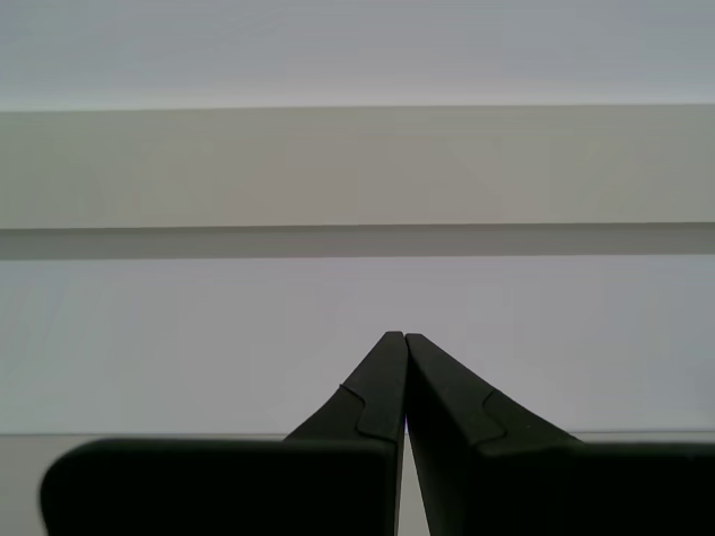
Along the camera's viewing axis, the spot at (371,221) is 45.2 cm out.
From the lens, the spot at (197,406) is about 56.5 cm away.
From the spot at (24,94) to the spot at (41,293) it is 22.6 cm.
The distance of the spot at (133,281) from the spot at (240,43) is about 29.3 cm.
